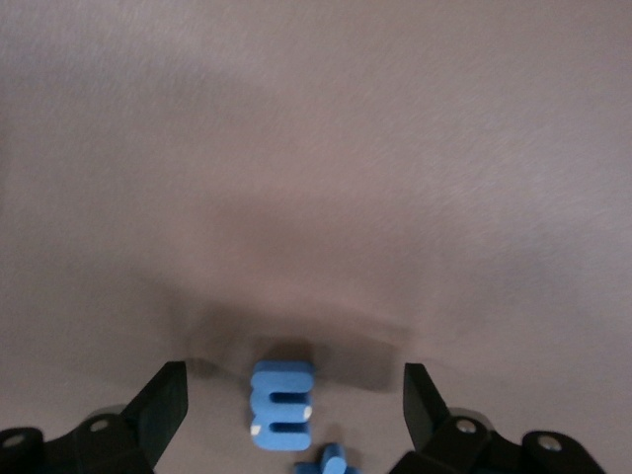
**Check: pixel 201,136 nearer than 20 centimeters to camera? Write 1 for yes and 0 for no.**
1

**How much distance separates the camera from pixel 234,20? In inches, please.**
I'd estimate 4.8 inches.

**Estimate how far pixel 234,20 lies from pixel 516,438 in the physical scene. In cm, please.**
I'd say 19.9 centimeters.

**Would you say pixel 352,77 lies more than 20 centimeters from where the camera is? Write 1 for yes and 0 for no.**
0

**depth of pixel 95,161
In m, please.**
The depth is 0.130 meters.

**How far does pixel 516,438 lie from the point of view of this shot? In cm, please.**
16.6 centimeters.

